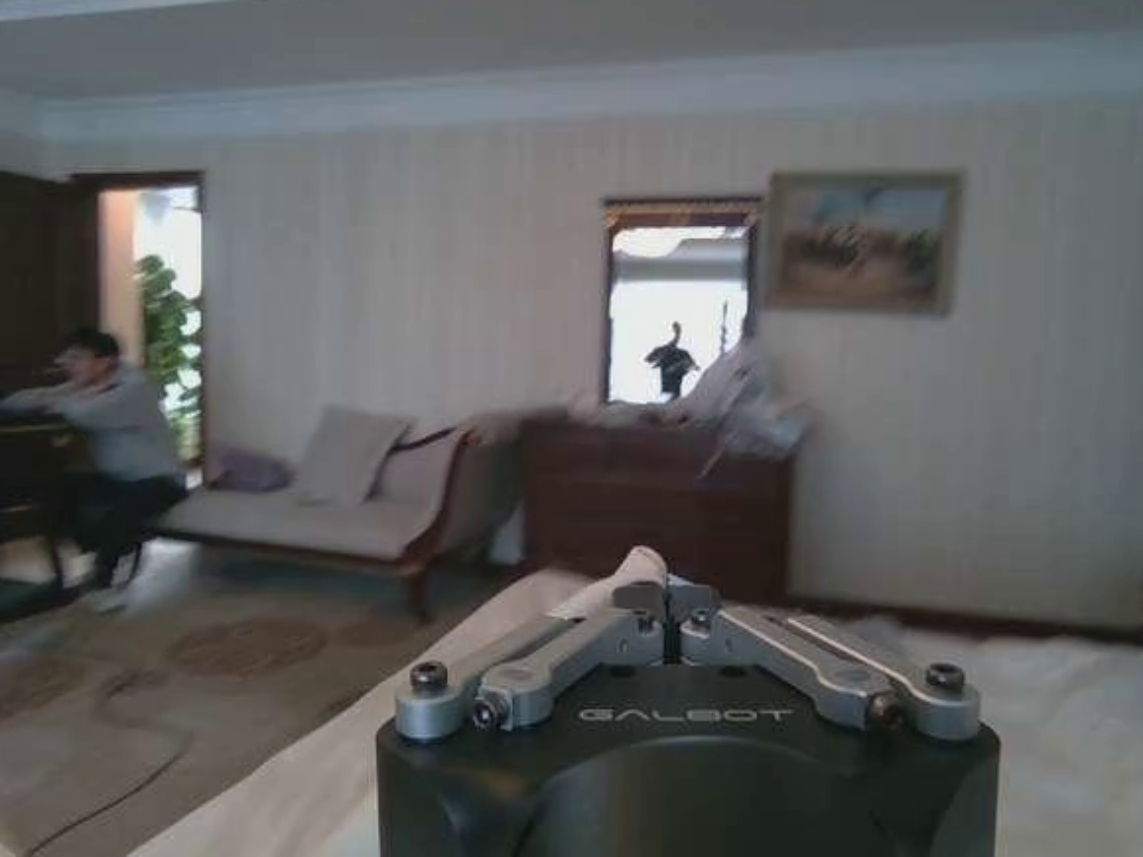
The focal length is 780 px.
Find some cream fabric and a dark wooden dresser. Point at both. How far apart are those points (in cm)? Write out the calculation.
Cream fabric: at (343, 456), depth ≈ 384.2 cm
Dark wooden dresser: at (605, 489), depth ≈ 324.1 cm
Difference across the image ≈ 132.0 cm
Depth difference = 384.2 − 324.1 = 60.1 cm
Straight-line distance = √(difference across the image² + depth difference²) = √(132.0² + 60.1²) = 145.0 cm
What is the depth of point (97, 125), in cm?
436.9
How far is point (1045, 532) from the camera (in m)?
3.259
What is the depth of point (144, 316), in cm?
460.1
